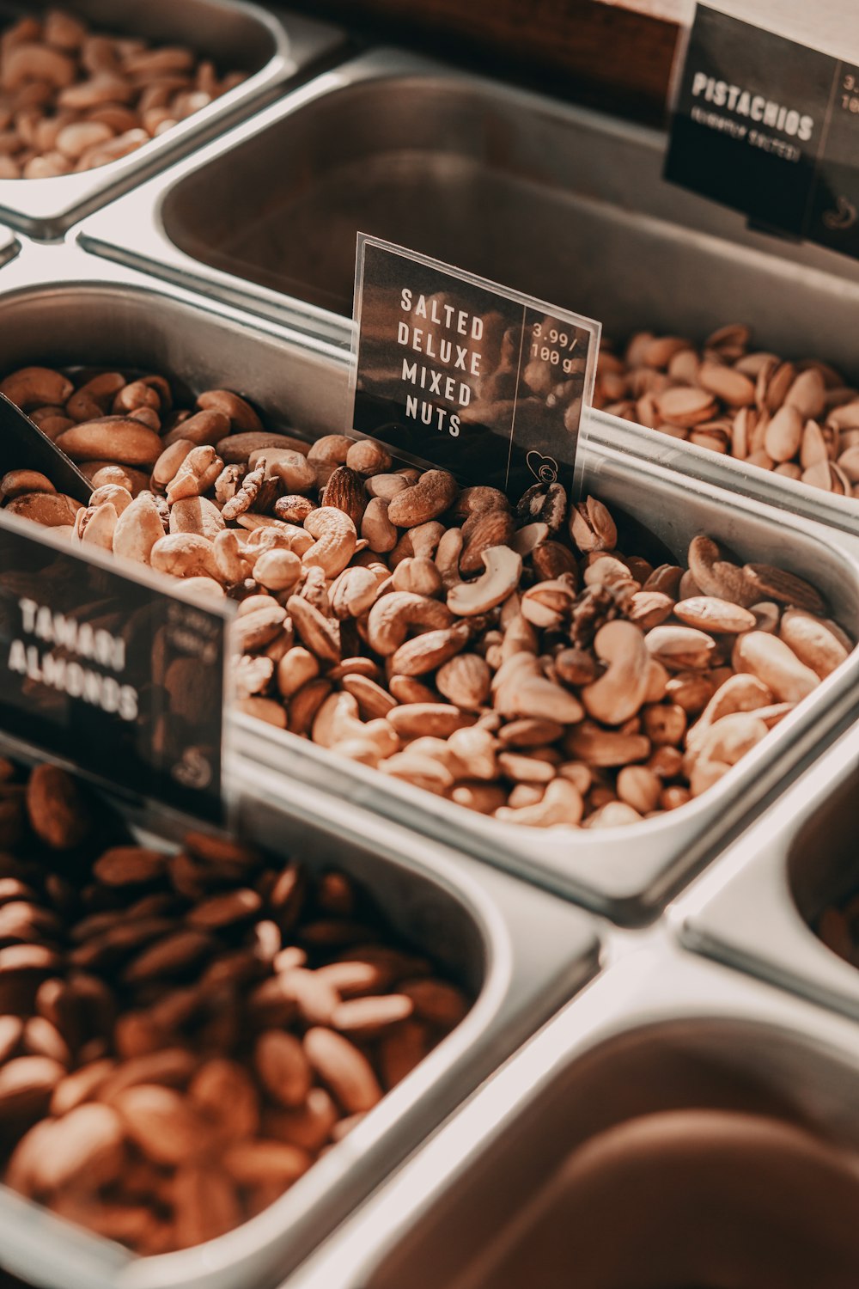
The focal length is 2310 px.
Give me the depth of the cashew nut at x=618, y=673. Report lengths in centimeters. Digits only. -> 61.3
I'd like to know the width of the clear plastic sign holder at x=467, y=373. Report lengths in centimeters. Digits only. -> 7.9
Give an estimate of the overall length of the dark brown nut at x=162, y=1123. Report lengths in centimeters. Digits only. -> 2.3
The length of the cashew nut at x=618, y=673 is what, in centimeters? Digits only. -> 2.8
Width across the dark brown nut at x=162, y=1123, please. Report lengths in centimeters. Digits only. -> 1.5
